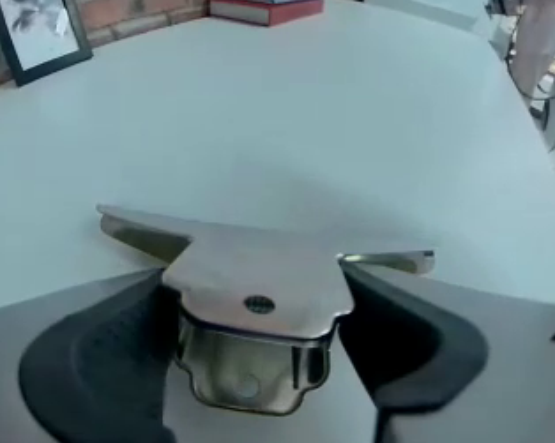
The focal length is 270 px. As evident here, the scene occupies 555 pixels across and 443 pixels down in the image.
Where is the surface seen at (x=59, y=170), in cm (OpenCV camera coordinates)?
(-15.4, -2.7, 15.3)

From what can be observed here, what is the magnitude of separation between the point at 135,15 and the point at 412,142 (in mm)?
453

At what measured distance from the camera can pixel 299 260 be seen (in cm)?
11.2

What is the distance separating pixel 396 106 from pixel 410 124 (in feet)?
0.10

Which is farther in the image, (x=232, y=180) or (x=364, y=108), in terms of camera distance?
(x=364, y=108)

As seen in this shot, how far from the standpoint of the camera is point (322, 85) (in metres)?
0.26

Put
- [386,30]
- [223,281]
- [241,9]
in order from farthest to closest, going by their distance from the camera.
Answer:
[386,30]
[241,9]
[223,281]

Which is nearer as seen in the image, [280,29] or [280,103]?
[280,103]

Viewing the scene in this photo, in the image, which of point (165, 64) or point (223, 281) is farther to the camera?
point (165, 64)

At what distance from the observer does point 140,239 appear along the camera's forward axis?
124mm

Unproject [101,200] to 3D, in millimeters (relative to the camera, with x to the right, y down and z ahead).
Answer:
(-107, -8, 145)

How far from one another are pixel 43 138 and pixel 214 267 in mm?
199

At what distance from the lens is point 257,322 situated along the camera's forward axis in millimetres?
88

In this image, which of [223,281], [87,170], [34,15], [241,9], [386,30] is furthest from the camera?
[386,30]

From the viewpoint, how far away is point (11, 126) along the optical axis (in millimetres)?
171

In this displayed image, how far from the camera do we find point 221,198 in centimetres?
15.7

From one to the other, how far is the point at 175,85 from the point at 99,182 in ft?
0.47

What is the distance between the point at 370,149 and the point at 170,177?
149 millimetres

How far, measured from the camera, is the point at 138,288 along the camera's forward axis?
0.285 ft

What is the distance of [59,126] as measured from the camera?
179 millimetres

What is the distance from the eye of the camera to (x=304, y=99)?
0.780ft

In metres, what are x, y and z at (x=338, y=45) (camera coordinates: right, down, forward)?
(0.105, -0.279, 0.361)

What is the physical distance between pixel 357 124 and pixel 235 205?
0.14 m
